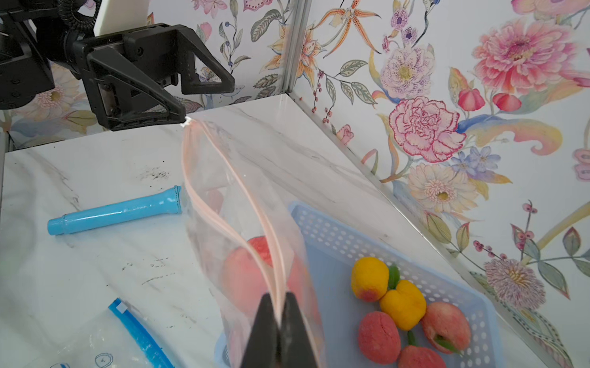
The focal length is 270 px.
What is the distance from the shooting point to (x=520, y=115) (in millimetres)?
448

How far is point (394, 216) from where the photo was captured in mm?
618

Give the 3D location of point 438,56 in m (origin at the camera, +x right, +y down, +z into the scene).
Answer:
(0.269, -0.227, 0.505)

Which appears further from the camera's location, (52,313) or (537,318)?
(537,318)

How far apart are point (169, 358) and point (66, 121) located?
1.852 ft

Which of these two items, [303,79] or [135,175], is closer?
[135,175]

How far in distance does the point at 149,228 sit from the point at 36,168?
0.277m

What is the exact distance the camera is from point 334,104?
742mm

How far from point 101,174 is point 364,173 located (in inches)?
23.83

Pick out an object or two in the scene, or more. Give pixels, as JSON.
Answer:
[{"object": "zipper", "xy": [187, 162]}]

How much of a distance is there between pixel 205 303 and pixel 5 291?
0.938 ft

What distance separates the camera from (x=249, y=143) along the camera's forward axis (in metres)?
0.671

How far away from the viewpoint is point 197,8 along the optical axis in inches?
23.32

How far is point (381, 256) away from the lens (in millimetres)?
467

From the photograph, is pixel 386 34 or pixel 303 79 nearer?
pixel 386 34

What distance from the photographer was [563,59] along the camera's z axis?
1.281ft

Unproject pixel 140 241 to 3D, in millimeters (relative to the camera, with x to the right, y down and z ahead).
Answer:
(-273, 92, 458)

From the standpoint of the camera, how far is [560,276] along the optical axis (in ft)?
1.598
